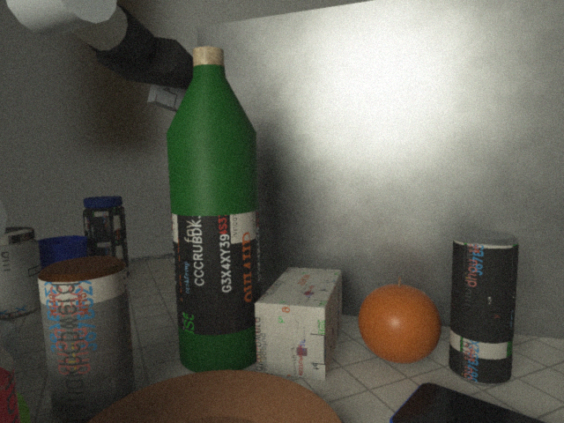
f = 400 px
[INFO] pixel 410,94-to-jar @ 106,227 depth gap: 0.20 metres
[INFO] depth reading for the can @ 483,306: 0.35 metres
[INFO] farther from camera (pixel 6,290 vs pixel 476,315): Pixel 6,290
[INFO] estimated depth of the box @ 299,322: 0.37 metres
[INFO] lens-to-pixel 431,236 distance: 0.48 metres
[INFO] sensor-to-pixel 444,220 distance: 0.47 metres
